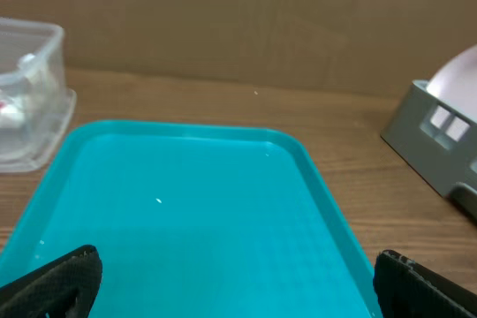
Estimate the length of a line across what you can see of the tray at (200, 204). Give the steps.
Physical size ≈ 29.8 cm
Edges: (20, 219), (344, 219)
Size in pixels = 344 - 20 = 324 px
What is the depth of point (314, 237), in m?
0.293
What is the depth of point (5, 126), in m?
0.276
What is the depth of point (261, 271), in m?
0.251
